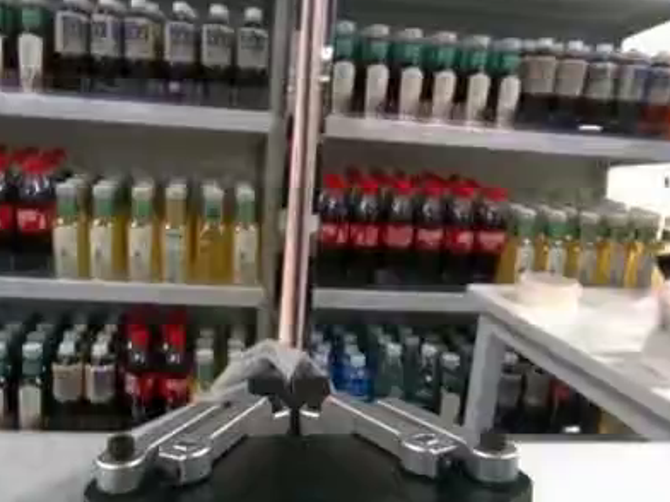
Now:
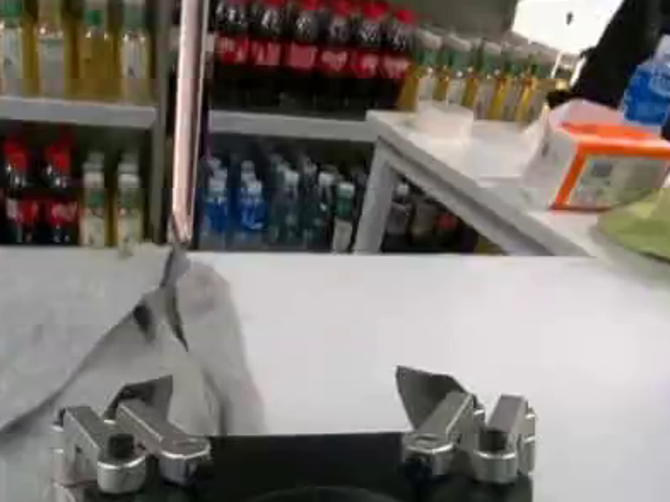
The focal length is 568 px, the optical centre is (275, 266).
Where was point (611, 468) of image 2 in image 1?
out of view
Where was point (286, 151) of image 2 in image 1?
[388, 323]
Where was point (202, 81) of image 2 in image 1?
[306, 262]
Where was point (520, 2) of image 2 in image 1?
[611, 170]
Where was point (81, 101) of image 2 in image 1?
[196, 284]
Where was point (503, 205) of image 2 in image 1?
[627, 383]
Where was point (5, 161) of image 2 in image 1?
[128, 339]
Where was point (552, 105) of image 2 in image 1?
[665, 273]
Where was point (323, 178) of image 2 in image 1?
[427, 349]
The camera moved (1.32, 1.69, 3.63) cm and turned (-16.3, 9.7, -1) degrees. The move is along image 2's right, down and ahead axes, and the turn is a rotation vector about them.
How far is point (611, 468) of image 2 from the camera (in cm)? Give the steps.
Same point in image 1: out of view, so can't triangulate
Depth by eye ≈ 28.9 cm
